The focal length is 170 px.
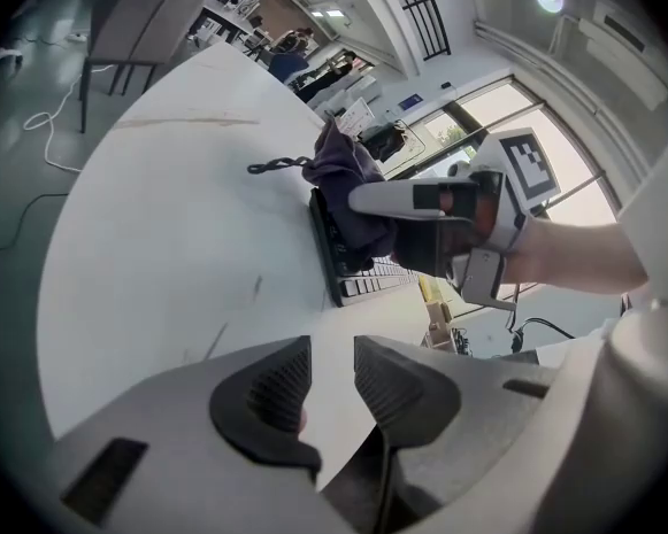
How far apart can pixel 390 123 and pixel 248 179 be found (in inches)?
142.84

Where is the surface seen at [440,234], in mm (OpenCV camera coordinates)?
(100, -29, 147)

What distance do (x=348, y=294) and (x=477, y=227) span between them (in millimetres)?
120

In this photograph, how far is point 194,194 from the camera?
0.086 metres

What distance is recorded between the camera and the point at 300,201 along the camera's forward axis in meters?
0.179

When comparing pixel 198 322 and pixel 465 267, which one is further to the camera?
pixel 465 267

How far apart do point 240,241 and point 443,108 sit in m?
4.477

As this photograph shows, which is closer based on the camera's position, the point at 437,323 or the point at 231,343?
the point at 231,343

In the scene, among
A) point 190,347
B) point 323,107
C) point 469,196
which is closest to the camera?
point 190,347

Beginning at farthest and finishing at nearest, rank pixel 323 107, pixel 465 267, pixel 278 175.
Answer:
pixel 323 107 > pixel 278 175 > pixel 465 267

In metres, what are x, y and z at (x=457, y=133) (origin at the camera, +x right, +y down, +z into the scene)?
(2.314, -2.432, 2.298)

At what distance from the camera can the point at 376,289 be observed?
0.681ft

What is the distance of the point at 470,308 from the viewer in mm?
2196

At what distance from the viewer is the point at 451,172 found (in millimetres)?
153

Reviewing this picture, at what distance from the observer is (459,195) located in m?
0.112

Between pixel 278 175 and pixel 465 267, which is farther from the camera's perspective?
pixel 278 175

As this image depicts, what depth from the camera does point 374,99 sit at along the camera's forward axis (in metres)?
2.854

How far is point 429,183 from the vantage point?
0.114 metres

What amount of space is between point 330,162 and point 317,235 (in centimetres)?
7.5

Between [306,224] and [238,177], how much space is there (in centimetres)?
7.7

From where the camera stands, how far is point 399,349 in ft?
0.271

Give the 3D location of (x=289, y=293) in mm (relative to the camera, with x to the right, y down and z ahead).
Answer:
(-32, 19, 121)

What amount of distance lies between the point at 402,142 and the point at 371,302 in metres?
3.488
